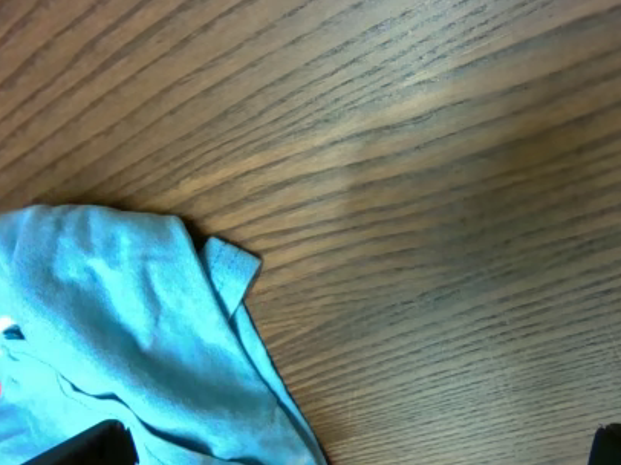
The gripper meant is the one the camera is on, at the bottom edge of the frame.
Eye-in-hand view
So is the blue garment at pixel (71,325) left of the fingers, or right of them?
left
Quick check: fingertips to the blue garment, along the approach axis, how far, in cm?
8.1 cm
